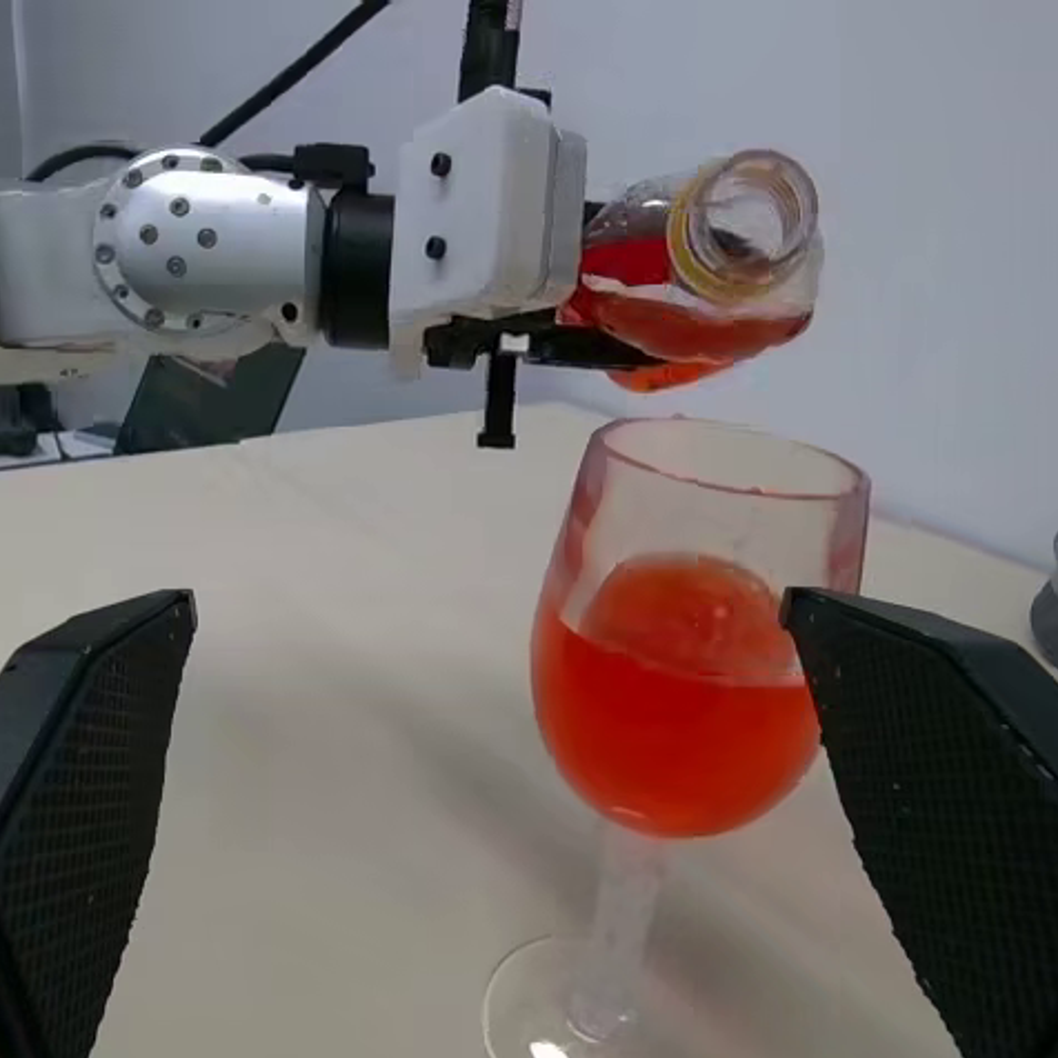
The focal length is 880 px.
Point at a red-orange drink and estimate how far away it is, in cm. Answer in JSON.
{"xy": [676, 721], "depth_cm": 18.1}
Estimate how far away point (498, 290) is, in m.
0.197
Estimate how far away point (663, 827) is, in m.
0.198
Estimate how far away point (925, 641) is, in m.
0.078
